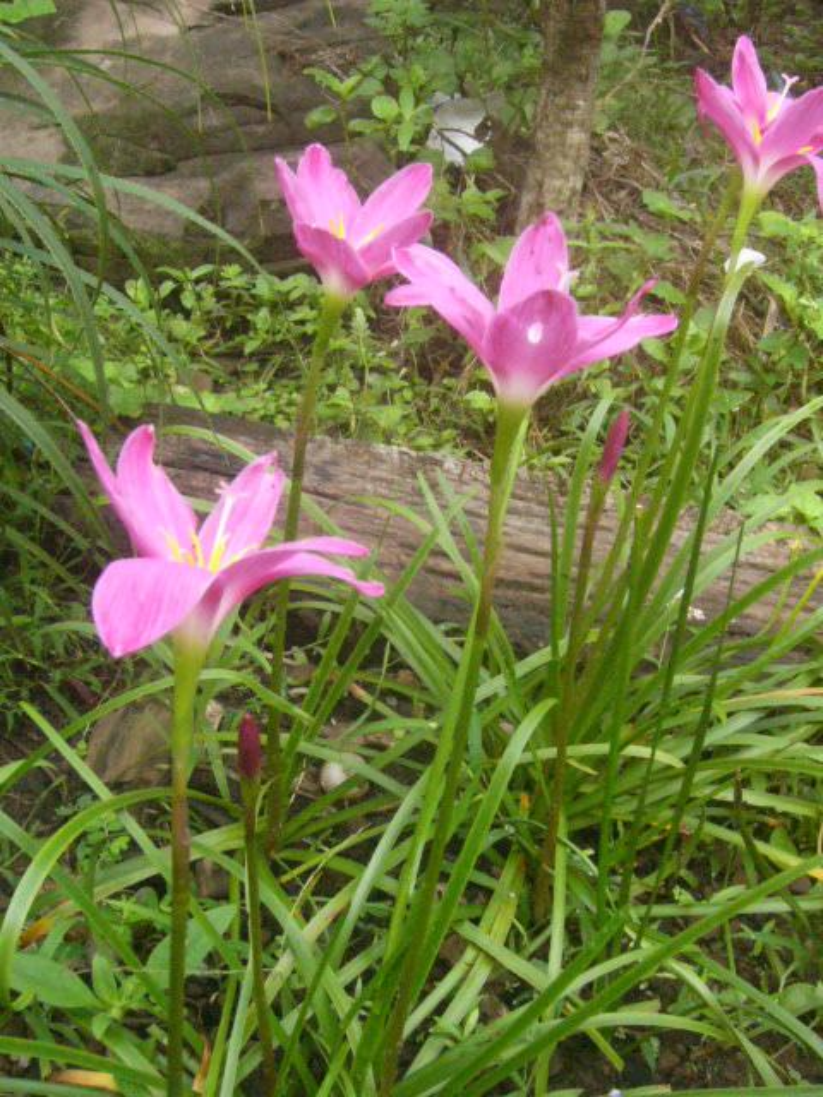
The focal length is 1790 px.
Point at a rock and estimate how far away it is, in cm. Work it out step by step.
Position in the image: (131, 746)
Endpoints: (105, 782), (162, 705)
Size in pixels = sqrt((162 - 105)^2 + (782 - 705)^2) = 96 px
Actual size ≈ 4.4 cm
Depth = focal length * actual size / size in pixels = 1790 * 4.4 / 96 = 82.0 cm
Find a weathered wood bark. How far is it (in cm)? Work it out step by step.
Position in the image: (448, 475)
Endpoints: (160, 444), (818, 604)
Size in pixels = sqrt((818 - 160)^2 + (604 - 444)^2) = 677 px
Actual size ≈ 36.8 cm
Depth = focal length * actual size / size in pixels = 1790 * 36.8 / 677 = 97.3 cm
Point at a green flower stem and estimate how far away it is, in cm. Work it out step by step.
Position in the image: (669, 473)
Endpoints: (587, 710), (756, 196)
Size in pixels = sqrt((756 - 587)^2 + (710 - 196)^2) = 541 px
Actual size ≈ 21.0 cm
Depth = focal length * actual size / size in pixels = 1790 * 21.0 / 541 = 69.5 cm
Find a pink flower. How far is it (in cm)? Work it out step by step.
Position in the image: (194, 552)
Endpoints: (105, 569), (366, 549)
Size in pixels = sqrt((366 - 105)^2 + (569 - 549)^2) = 262 px
Actual size ≈ 7.5 cm
Depth = focal length * actual size / size in pixels = 1790 * 7.5 / 262 = 51.2 cm
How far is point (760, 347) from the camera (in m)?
1.222
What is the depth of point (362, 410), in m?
1.148
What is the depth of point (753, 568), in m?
0.984
